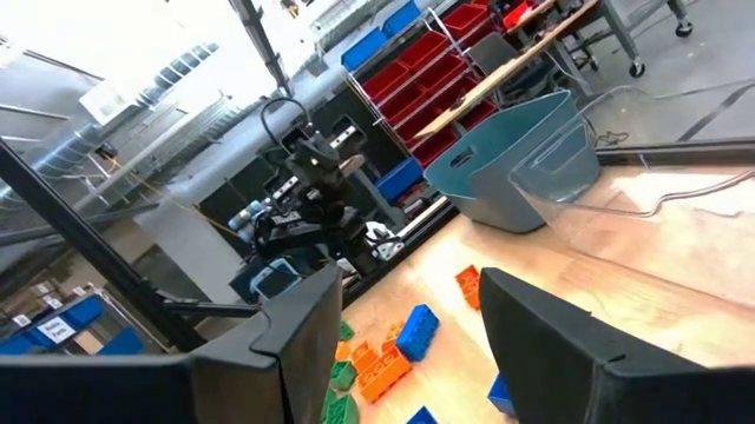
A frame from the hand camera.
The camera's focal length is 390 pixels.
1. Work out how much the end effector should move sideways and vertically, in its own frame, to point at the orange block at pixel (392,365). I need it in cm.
Right by 0.3cm, down by 26.2cm
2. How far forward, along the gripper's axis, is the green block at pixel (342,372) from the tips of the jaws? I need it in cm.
30.3cm
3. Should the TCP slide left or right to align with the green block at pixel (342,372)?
Left
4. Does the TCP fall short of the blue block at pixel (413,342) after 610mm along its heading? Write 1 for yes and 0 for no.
0
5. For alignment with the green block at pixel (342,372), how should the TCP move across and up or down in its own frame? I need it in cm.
Left by 6.0cm, down by 31.7cm
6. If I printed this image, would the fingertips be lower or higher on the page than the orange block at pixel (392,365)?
Higher
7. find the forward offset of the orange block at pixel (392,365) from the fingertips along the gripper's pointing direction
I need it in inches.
10.0in
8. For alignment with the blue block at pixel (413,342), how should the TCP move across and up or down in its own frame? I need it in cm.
Right by 2.8cm, down by 24.1cm
